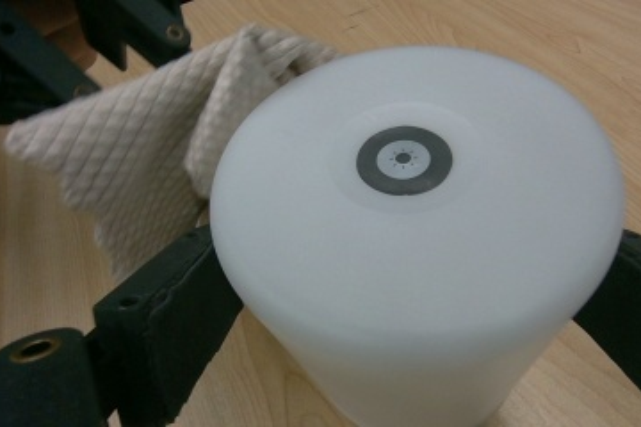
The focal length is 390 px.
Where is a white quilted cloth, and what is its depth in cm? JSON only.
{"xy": [132, 143], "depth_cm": 10.4}
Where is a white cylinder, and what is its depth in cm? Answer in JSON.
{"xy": [417, 205], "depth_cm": 6.3}
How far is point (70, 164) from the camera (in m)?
0.098
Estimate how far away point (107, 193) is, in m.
0.107
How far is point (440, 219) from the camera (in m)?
0.061
